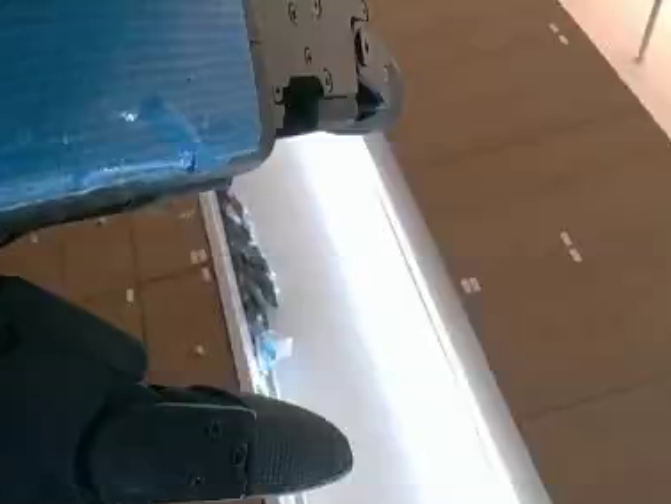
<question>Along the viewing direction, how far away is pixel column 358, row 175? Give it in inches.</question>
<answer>98.0 in</answer>
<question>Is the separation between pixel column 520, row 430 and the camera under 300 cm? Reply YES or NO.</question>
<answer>YES</answer>
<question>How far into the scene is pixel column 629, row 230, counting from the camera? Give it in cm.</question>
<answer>216.9 cm</answer>
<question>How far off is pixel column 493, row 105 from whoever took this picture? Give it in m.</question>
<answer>2.522 m</answer>
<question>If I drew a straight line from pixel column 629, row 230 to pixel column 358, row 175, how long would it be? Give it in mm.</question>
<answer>883 mm</answer>
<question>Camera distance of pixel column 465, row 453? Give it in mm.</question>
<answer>1900 mm</answer>
